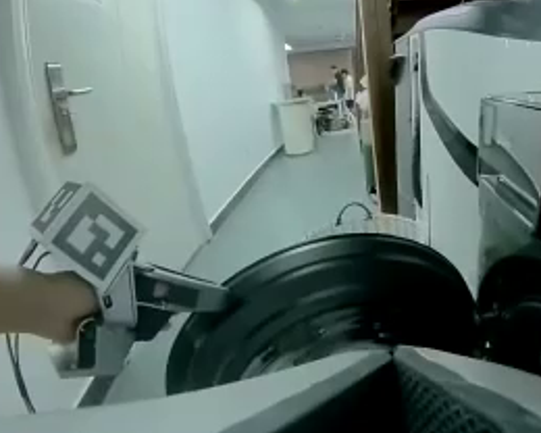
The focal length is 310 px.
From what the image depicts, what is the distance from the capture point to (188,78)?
2205 mm

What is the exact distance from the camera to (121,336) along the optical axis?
0.287 metres

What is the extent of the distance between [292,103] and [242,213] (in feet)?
6.604

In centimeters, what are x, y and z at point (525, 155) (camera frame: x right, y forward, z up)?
(25.2, 24.1, 6.2)

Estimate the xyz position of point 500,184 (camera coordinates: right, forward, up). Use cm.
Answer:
(28.0, 31.6, 3.8)

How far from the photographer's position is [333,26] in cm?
391.4

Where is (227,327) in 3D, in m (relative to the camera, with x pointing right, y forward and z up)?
(-0.050, 0.356, -0.121)

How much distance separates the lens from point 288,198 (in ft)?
8.672

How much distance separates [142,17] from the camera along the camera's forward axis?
1.684 m

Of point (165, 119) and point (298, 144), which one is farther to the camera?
point (298, 144)

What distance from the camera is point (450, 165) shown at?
0.694 meters

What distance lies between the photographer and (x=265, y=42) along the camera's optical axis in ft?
13.237

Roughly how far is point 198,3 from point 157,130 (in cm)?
126.1

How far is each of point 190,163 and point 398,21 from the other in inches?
60.47

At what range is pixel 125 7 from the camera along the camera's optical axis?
60.57 inches

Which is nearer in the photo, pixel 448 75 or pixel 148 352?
pixel 448 75

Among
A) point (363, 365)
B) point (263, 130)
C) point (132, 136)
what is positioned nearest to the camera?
point (363, 365)

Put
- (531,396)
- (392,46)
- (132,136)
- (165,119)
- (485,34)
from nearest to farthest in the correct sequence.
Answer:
1. (531,396)
2. (485,34)
3. (392,46)
4. (132,136)
5. (165,119)

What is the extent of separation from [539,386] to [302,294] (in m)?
0.305

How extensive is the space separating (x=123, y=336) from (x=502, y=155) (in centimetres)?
44.3

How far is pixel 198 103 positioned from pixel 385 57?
56.22 inches

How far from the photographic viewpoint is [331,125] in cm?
428.5
